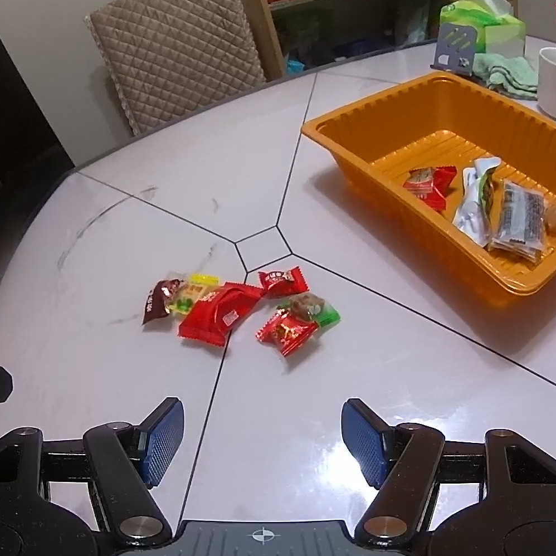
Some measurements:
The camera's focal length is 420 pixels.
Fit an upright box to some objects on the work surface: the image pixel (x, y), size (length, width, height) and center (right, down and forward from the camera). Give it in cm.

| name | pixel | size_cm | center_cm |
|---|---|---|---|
| green candy packet | [307, 306] | [4.2, 2.2, 2.3] | [2.5, 2.8, 32.4] |

